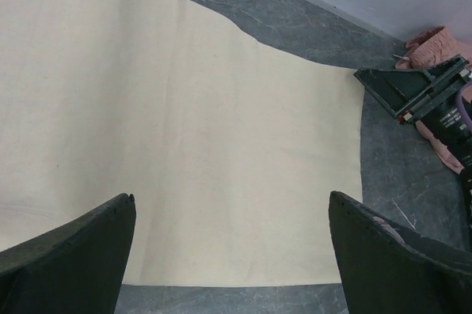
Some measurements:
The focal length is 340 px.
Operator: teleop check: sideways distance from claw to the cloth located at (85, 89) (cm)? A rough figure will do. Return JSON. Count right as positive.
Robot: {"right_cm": -14}
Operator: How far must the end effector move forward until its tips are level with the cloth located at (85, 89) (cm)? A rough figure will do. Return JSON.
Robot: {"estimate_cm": 19}
